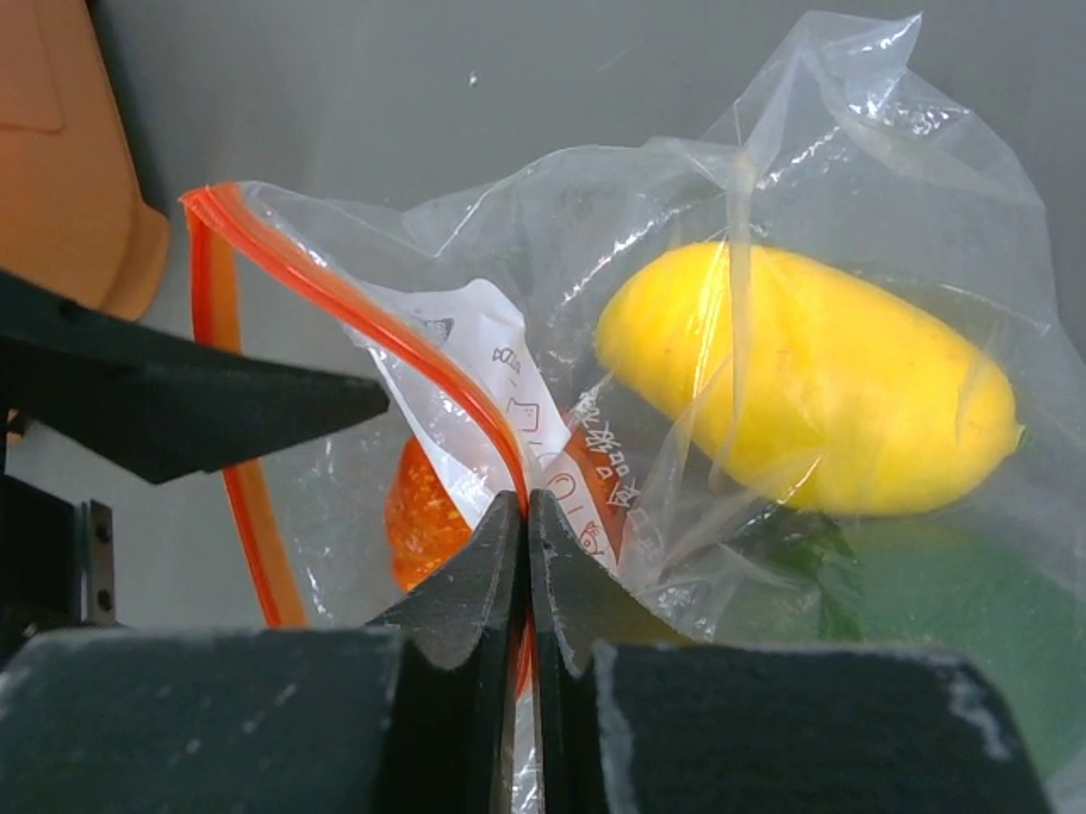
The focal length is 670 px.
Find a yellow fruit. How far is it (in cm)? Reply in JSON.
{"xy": [815, 399], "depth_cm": 17.0}
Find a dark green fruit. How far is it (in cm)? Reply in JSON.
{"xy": [959, 619], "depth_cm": 18.8}
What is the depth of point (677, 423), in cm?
19.4
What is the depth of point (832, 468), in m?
0.173
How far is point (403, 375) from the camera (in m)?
0.158
